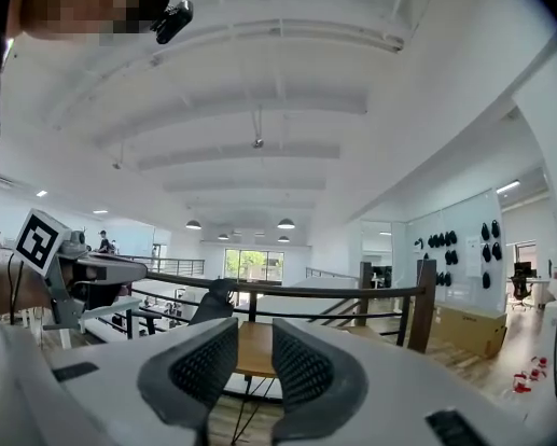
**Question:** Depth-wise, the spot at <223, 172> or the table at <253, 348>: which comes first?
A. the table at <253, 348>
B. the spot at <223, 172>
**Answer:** A. the table at <253, 348>

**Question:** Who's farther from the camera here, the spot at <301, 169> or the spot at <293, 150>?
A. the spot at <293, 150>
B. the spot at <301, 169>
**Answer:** B. the spot at <301, 169>

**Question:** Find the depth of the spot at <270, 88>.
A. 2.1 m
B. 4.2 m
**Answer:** A. 2.1 m

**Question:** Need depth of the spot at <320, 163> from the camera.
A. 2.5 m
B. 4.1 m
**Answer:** B. 4.1 m

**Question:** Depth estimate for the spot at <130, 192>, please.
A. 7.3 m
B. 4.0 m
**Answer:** B. 4.0 m

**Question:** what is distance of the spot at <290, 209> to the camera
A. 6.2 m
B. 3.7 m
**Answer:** A. 6.2 m

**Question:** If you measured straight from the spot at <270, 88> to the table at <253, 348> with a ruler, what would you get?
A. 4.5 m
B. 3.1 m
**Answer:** B. 3.1 m

